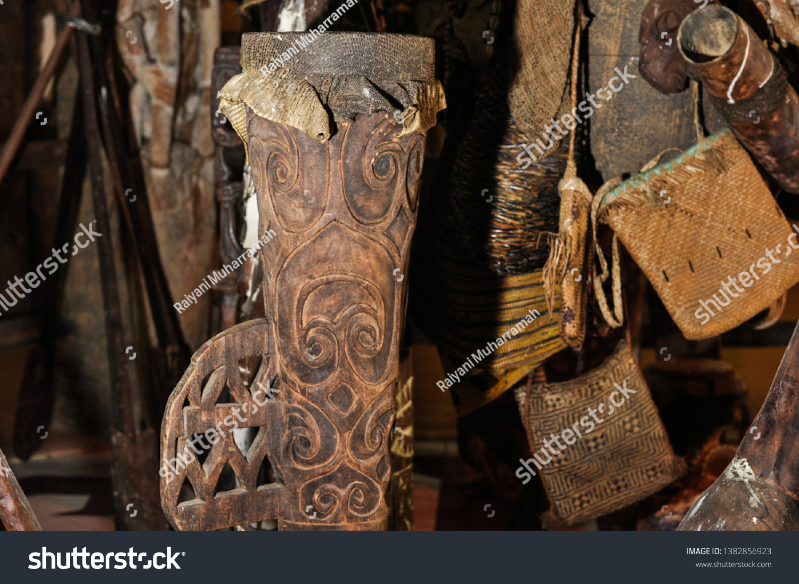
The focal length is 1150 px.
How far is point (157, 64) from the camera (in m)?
2.27
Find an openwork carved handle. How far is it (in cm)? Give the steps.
Location: (214, 440)
Edges: (208, 528), (238, 325)
Apparent span = sqrt((238 - 208)^2 + (528 - 325)^2) = 205 px
Physical span ≈ 21.5 cm
Depth = focal length * physical span / apparent span = 1150 * 21.5 / 205 = 120.6 cm
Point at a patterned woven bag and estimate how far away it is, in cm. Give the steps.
Location: (597, 439)
Edges: (589, 372), (606, 513)
Apparent span = sqrt((606 - 589)^2 + (513 - 372)^2) = 142 px
Physical span ≈ 20.6 cm
Depth = focal length * physical span / apparent span = 1150 * 20.6 / 142 = 166.8 cm
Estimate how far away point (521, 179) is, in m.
1.57
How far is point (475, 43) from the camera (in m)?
1.58
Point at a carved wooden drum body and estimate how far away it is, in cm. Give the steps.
Location: (309, 297)
Edges: (265, 517), (365, 38)
Apparent span = sqrt((365 - 265)^2 + (517 - 38)^2) = 489 px
Physical span ≈ 51.3 cm
Depth = focal length * physical span / apparent span = 1150 * 51.3 / 489 = 120.6 cm
